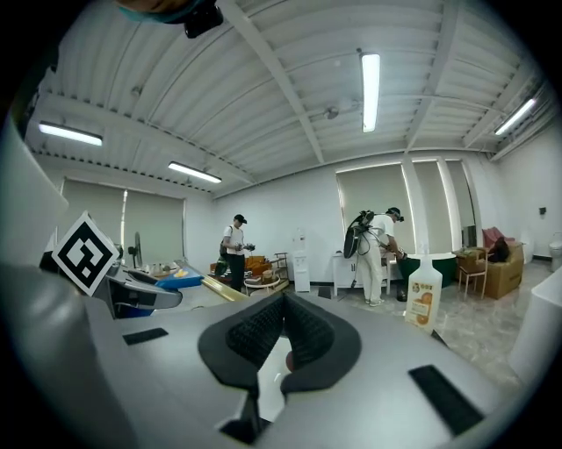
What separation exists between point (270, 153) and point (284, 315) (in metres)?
3.070

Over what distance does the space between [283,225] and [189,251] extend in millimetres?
3071

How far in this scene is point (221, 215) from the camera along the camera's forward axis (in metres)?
4.223

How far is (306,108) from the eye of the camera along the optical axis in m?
1.558

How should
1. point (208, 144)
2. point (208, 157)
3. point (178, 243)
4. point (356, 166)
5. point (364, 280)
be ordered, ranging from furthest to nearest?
1. point (178, 243)
2. point (356, 166)
3. point (208, 157)
4. point (208, 144)
5. point (364, 280)

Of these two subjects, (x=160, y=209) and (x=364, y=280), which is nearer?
(x=364, y=280)

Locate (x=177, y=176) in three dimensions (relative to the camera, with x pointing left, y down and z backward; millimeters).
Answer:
(2902, -1381, -2935)

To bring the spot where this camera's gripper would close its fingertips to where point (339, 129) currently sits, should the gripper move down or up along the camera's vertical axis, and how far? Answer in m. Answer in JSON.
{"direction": "up", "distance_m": 1.831}

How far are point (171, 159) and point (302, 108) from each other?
110.39 inches

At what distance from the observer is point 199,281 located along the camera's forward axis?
0.194 metres

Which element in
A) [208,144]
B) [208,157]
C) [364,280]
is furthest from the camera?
[208,157]

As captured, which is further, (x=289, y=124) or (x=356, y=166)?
(x=356, y=166)

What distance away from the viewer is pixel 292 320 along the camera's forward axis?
89mm

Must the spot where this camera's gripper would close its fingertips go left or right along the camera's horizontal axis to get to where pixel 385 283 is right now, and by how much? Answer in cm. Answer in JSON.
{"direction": "right", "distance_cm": 181.7}

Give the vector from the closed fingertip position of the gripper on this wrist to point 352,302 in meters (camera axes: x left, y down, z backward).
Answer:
(-1.158, 1.209, -1.798)

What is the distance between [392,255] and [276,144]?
3.133m

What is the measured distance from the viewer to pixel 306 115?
1555 mm

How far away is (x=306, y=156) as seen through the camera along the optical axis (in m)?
2.867

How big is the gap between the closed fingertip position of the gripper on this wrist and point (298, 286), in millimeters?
2893

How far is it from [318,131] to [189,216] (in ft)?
13.787

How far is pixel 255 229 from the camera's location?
366.0 cm

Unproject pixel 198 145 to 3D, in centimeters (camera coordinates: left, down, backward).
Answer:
(162.3, -155.3, -201.6)

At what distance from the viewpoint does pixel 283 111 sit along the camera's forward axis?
161.1 cm

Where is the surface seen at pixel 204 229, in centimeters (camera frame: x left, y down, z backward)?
(269.6, 7.9, -409.4)

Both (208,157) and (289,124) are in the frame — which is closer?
(289,124)

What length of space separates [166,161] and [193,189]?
1.637m

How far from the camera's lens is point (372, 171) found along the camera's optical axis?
263.6cm
